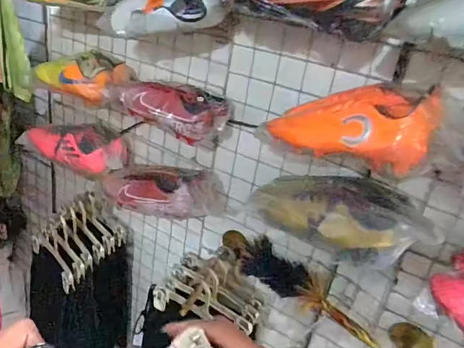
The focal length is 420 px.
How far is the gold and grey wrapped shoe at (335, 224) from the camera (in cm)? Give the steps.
Edge pixels: (281, 176), (436, 243)
True span across the line of sight ≈ 29.0 cm
Apparent span = √((436 − 281)² + (243 − 176)²) = 169 px
Depth = focal length × true span ÷ apparent span = 420 × 29.0 ÷ 169 = 72.1 cm
